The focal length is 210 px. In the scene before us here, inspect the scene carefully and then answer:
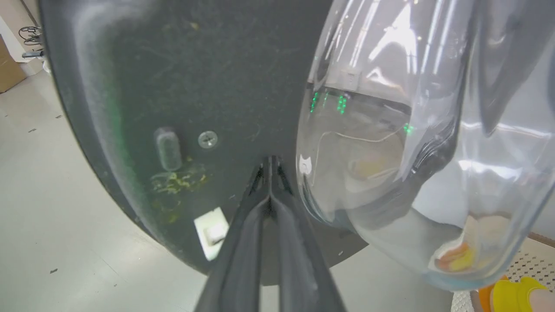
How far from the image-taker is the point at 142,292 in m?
0.52

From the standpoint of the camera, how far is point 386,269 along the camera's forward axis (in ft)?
1.66

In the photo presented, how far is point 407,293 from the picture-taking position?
18.05 inches

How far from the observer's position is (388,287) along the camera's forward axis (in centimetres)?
47.5

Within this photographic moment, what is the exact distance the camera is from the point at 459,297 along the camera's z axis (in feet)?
1.32

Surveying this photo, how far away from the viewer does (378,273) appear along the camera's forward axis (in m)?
0.50

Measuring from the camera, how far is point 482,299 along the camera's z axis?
1.189 feet

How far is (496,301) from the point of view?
35.1cm
